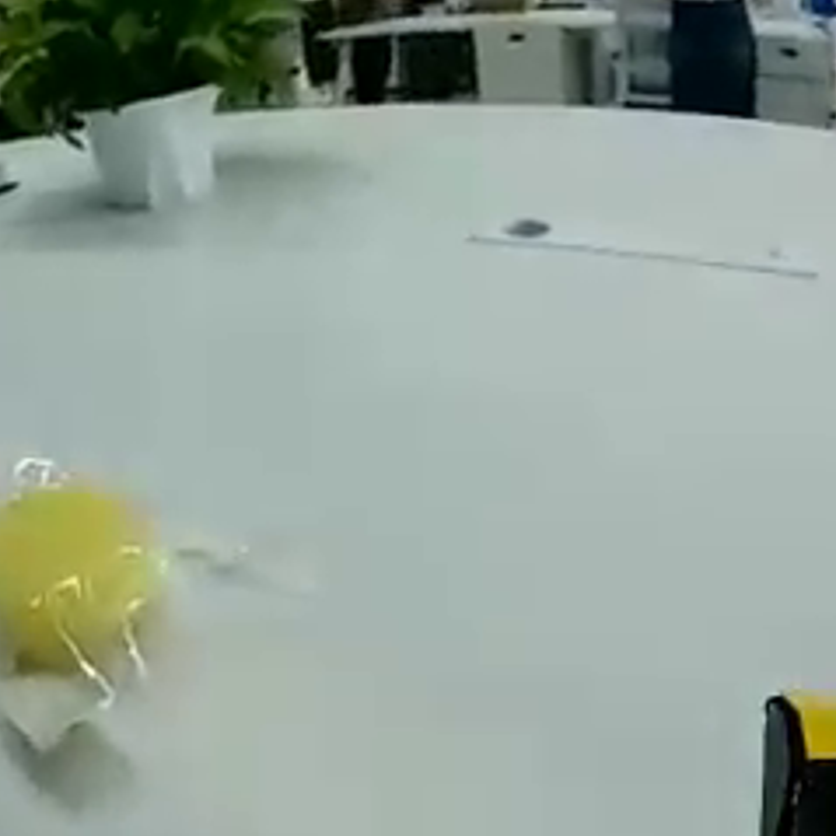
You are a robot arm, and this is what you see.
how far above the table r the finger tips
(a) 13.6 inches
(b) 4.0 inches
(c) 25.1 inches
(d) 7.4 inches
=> b
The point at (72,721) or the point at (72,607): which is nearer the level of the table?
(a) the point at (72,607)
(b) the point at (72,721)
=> b
